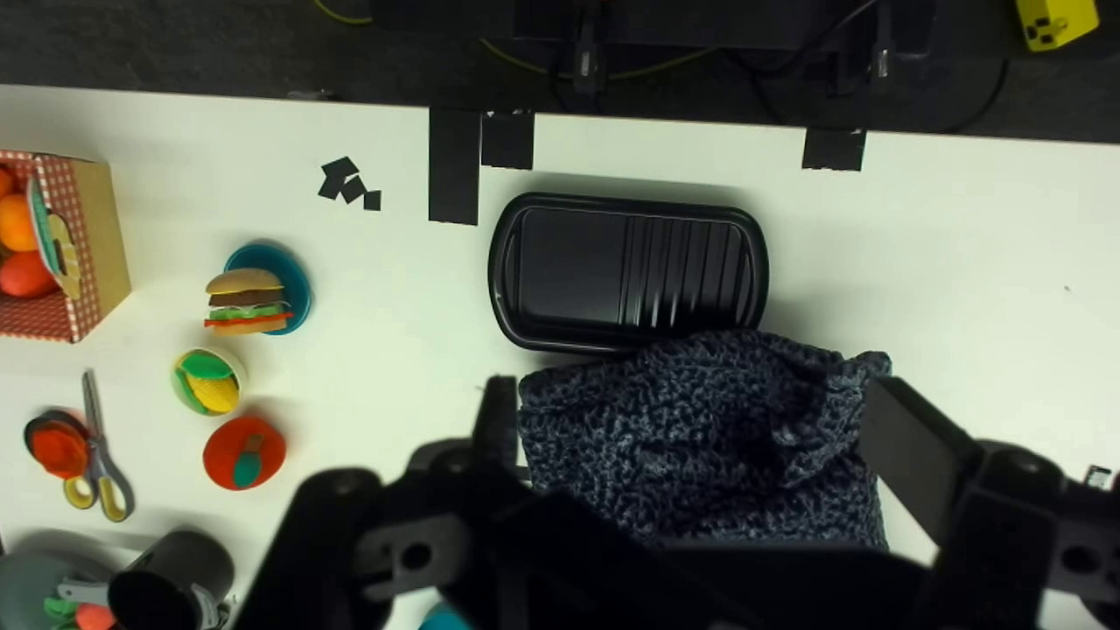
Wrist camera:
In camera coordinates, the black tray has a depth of 623 millimetres.
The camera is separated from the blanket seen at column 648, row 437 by 558 millimetres.
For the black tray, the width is 145 millimetres.
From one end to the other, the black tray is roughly 263 millimetres.
